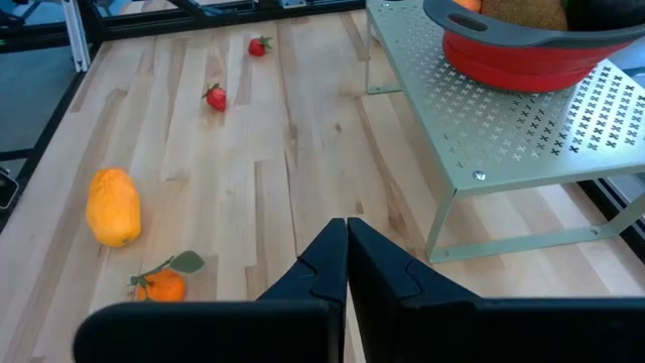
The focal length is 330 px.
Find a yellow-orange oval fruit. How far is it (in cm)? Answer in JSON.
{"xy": [113, 212], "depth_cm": 36.6}
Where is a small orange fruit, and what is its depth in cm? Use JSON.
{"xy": [166, 285], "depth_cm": 32.4}
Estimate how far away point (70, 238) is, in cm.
39.4
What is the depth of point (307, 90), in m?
0.552
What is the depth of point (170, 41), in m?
0.682
